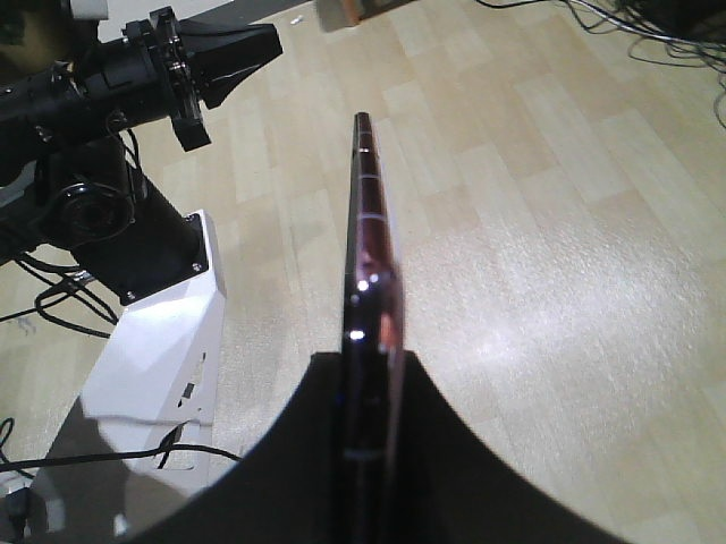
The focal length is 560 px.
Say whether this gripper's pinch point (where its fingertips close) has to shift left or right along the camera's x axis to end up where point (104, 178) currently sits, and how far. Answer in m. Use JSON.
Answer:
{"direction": "left", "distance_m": 0.186}

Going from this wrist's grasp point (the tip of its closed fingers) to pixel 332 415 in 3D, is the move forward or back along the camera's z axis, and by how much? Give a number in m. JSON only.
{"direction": "back", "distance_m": 0.024}

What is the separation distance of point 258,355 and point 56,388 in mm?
565

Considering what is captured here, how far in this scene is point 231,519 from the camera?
6.4 cm

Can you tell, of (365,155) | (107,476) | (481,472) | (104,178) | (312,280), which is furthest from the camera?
(312,280)

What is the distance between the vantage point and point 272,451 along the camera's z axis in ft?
0.272

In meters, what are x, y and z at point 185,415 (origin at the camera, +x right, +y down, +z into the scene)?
(-0.150, 0.139, 0.479)

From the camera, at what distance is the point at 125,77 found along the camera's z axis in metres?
0.393

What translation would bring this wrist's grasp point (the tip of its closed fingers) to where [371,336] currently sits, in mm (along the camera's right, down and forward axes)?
(1, -17, -36)

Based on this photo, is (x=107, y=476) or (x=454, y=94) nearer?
(x=107, y=476)

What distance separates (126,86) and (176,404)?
254 millimetres

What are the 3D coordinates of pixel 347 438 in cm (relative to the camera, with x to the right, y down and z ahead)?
(-0.2, 3.0, 9.0)

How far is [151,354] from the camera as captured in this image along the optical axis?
0.480 metres

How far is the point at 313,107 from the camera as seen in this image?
1.885 m

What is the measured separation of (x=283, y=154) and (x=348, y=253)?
1.741 m

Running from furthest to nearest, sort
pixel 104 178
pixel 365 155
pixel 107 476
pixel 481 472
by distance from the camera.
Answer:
pixel 107 476 > pixel 104 178 > pixel 365 155 > pixel 481 472

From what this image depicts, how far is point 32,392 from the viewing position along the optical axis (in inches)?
58.90

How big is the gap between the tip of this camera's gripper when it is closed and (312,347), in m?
1.250

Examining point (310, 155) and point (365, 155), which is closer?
point (365, 155)

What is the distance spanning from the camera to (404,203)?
1534 mm

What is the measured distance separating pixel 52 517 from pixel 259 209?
1277mm

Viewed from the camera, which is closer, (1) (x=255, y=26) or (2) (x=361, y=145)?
(2) (x=361, y=145)

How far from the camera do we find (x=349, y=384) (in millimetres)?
87

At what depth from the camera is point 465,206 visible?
1.471 meters

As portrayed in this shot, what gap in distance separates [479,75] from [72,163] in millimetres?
1548

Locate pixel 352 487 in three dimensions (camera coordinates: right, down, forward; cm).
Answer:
(-0.2, 4.0, 9.6)

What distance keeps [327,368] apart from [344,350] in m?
0.019
